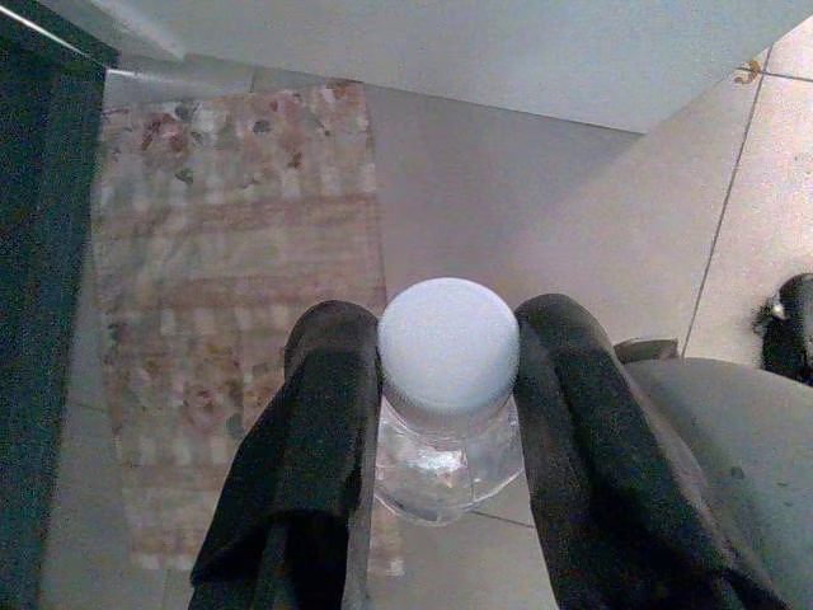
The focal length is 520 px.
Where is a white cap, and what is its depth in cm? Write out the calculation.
Location: (449, 348)
Opposite edges: (449, 278), (449, 430)
Size in the image = 430 - 278 = 152 px
Actual size: about 2.8 cm
Distance from the camera = focal length * actual size / size in the image = 520 * 2.8 / 152 = 9.6 cm
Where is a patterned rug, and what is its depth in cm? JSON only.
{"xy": [230, 280], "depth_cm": 66.6}
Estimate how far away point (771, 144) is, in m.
0.571
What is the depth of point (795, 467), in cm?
13.4
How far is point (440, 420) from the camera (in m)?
0.089
